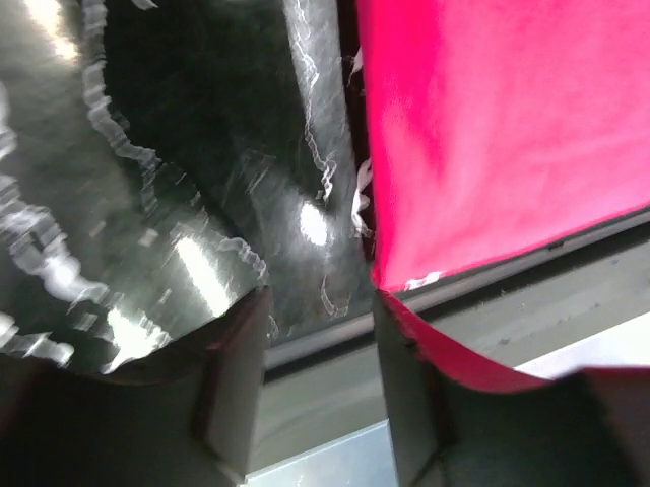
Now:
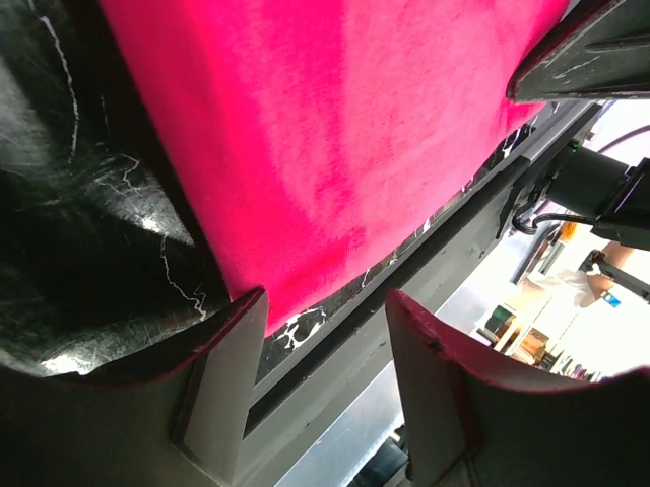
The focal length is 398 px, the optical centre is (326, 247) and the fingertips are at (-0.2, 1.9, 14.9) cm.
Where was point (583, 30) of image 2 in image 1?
out of view
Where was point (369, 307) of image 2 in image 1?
[500, 288]
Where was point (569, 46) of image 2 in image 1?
out of view
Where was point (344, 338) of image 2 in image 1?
[466, 307]
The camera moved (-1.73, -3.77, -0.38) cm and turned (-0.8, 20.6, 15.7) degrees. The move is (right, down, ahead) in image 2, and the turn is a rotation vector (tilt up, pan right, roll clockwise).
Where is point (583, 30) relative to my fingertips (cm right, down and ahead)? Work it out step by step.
Match in image 1: out of view, so can't triangulate
Estimated depth ≈ 18.4 cm
Right of the camera ≈ 12.1 cm
Down from the camera ≈ -10.2 cm
Offset = (right, down, depth) − fingertips = (12.1, -10.2, 18.4) − (-0.2, 1.9, 14.9) = (12.3, -12.1, 3.5) cm
Between the fingers? no
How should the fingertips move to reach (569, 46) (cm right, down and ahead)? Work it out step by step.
Match in image 1: out of view, so can't triangulate
Estimated depth ≈ 18.7 cm
Right of the camera ≈ 11.6 cm
Down from the camera ≈ -9.6 cm
Offset = (right, down, depth) − fingertips = (11.6, -9.6, 18.7) − (-0.2, 1.9, 14.9) = (11.8, -11.5, 3.8) cm
Between the fingers? no
